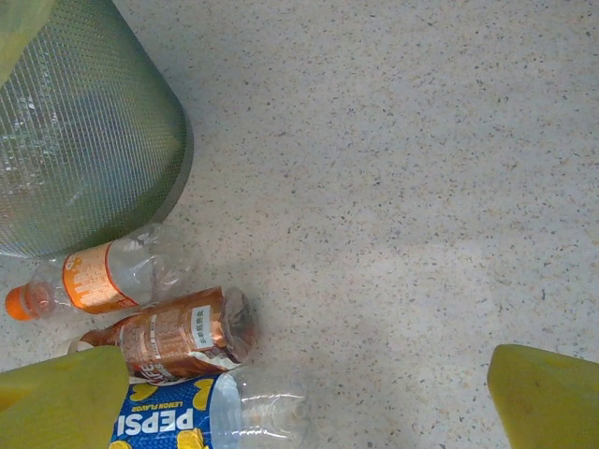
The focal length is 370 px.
distance between the surface at (x=109, y=333) and the surface at (x=180, y=348):
0.07m
range delta the surface at (x=180, y=348) minus the surface at (x=9, y=186):
0.04m
depth order the surface at (x=260, y=395) vs the surface at (x=113, y=88) - farther:
the surface at (x=260, y=395)
Euclidean the surface at (x=113, y=88)–the surface at (x=9, y=186):
0.08m
the surface at (x=389, y=344) depth from viewpoint:
0.28m
straight-line distance the surface at (x=389, y=344) to the surface at (x=502, y=238):
0.12m
range to the surface at (x=109, y=333):
0.28m
